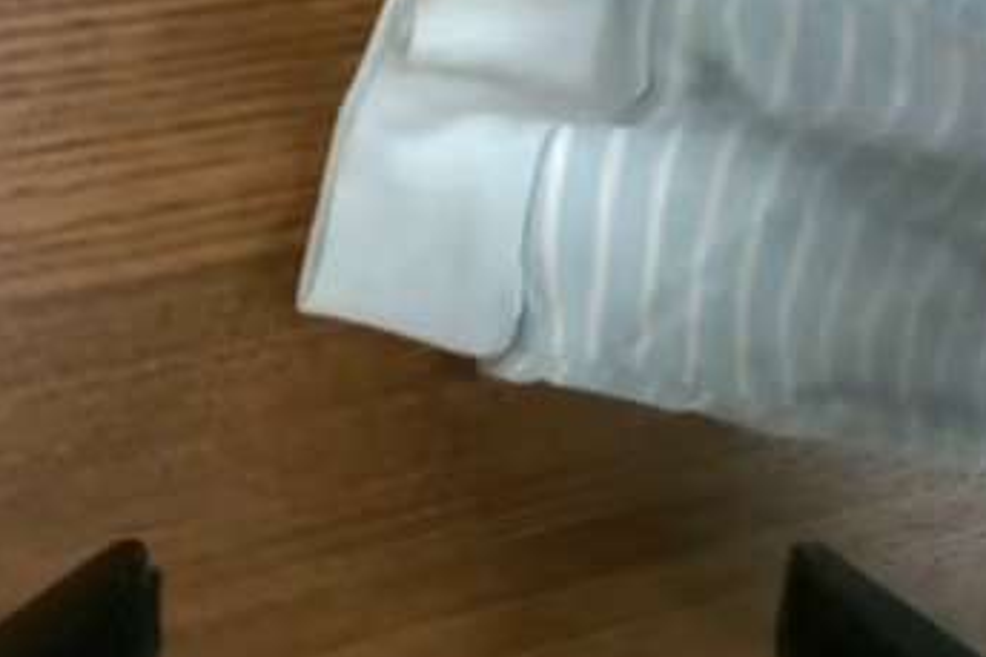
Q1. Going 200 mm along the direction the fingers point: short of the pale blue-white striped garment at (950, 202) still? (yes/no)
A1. no

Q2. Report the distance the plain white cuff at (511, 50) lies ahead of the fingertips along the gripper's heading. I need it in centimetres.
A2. 7.1 cm

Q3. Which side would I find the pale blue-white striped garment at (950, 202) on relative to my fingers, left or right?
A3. right

